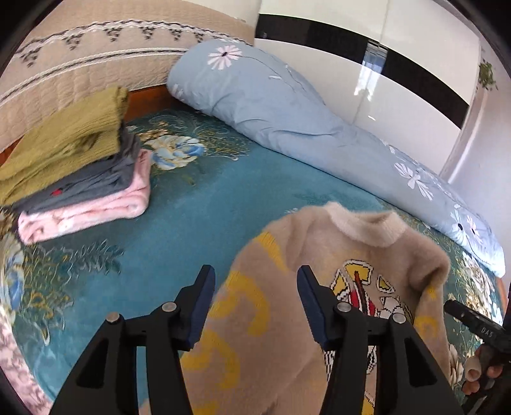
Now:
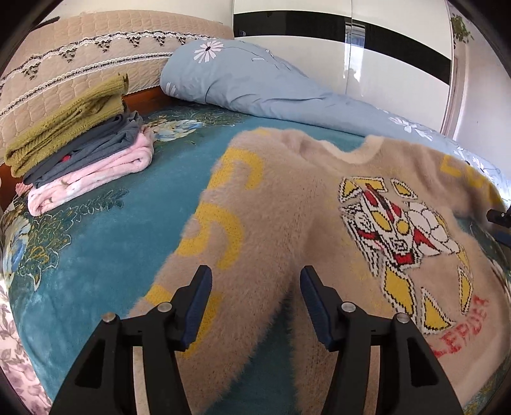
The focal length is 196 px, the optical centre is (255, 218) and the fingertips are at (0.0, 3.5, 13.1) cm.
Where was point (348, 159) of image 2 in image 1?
[349, 232]
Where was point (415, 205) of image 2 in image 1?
[389, 302]
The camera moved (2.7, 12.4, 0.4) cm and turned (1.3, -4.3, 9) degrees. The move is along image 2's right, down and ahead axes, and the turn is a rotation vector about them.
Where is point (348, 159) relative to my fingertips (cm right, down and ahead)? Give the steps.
Same point in image 1: (349, 232)
Lens distortion: too large to triangulate
Depth by eye ≈ 29.8 cm
Right of the camera ≈ 16.0 cm
Down from the camera ≈ -10.1 cm
From the fingertips = (right, down, depth) − fingertips = (16.0, -10.1, 29.8) − (0.0, 3.5, 13.1) = (16.0, -13.6, 16.7) cm
If I closed now, would that point be between the fingertips? no
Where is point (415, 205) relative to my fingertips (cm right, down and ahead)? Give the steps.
Same point in image 1: (389, 302)
Lens distortion: too large to triangulate
Depth by eye ≈ 21.6 cm
Right of the camera ≈ 23.5 cm
Down from the camera ≈ -2.0 cm
From the fingertips = (right, down, depth) − fingertips = (23.5, -2.0, 21.6) − (0.0, 3.5, 13.1) = (23.5, -5.5, 8.5) cm
If I closed now, would that point be between the fingertips? no
